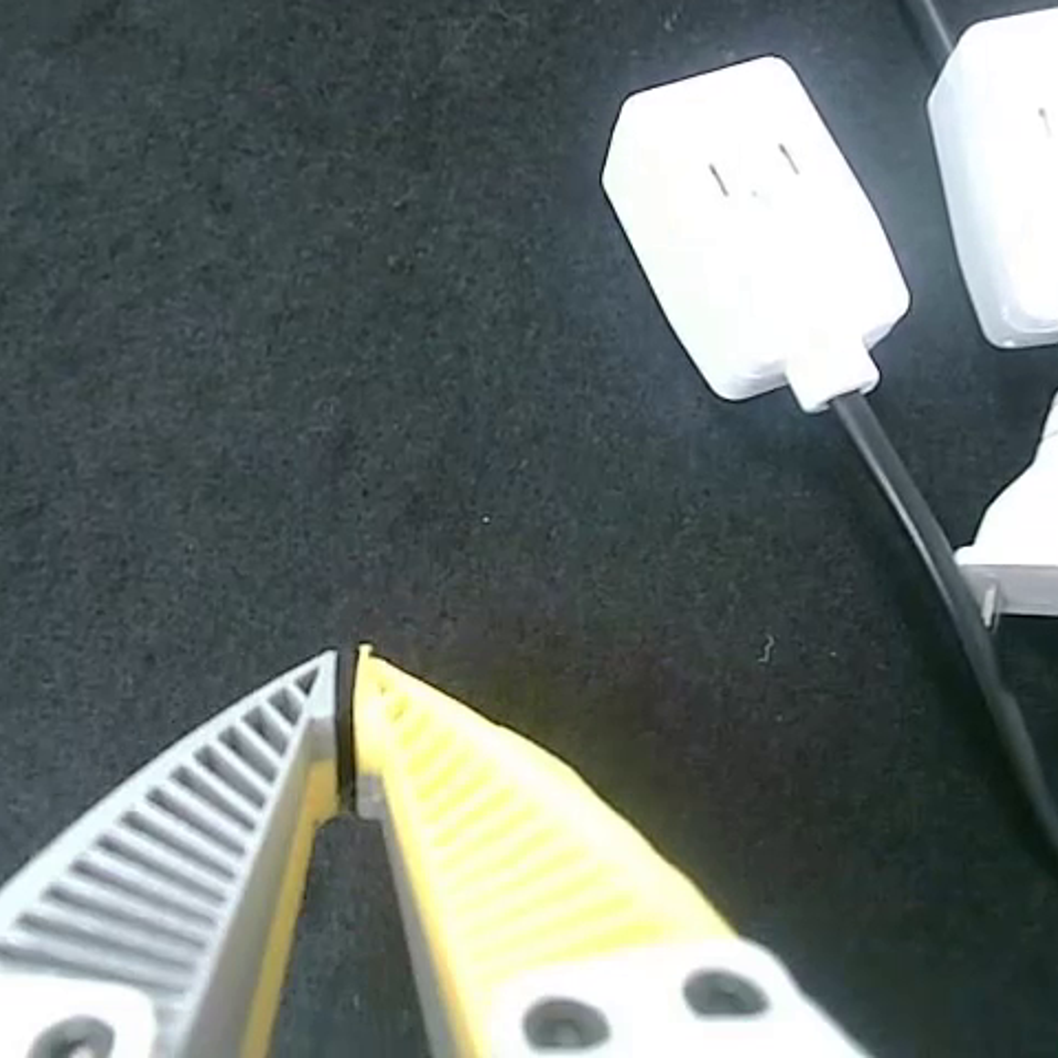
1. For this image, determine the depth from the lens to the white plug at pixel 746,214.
6.0 inches
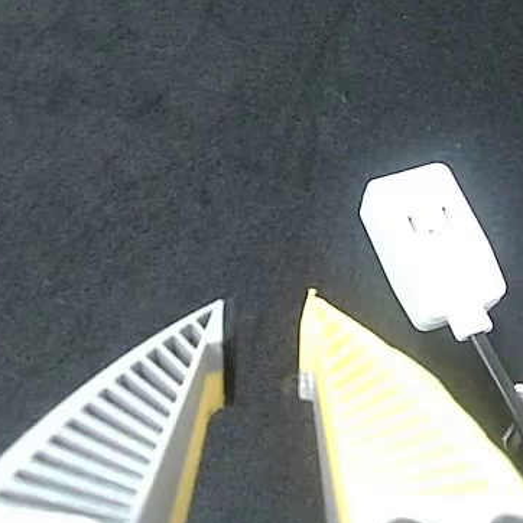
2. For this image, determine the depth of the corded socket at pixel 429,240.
8.0 inches
